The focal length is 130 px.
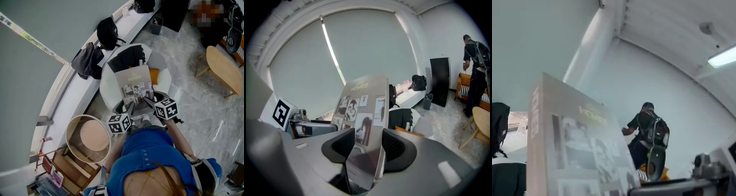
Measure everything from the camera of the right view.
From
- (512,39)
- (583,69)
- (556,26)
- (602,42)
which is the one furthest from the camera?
(602,42)

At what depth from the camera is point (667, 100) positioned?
9.916 ft

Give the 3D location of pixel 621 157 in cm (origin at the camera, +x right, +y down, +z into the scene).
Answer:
(1.2, 6.6, 13.8)

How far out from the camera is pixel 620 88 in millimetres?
2938

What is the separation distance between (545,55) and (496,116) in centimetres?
81.0

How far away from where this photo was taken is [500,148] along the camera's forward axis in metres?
0.68

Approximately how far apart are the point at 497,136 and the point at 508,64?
21.25 inches

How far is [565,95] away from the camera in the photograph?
0.417 feet

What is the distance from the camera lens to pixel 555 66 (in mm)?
1443

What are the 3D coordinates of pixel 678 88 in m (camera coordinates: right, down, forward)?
(1.481, -0.260, 3.089)

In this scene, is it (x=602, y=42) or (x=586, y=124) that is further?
(x=602, y=42)

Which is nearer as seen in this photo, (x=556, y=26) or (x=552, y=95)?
(x=552, y=95)

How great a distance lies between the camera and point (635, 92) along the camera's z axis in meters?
2.96

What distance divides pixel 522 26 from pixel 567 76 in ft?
3.79

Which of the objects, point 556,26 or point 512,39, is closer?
point 512,39

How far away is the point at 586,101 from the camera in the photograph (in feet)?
0.49

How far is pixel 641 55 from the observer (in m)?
3.09

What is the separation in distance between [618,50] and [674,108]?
1.74 metres

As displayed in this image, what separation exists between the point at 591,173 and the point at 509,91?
3.562 feet

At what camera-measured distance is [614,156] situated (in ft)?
0.42

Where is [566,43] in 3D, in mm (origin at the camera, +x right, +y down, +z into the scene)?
(-523, -686, 1487)

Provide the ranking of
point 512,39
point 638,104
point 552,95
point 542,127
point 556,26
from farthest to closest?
point 638,104 → point 556,26 → point 512,39 → point 552,95 → point 542,127

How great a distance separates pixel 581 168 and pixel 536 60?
124.4cm
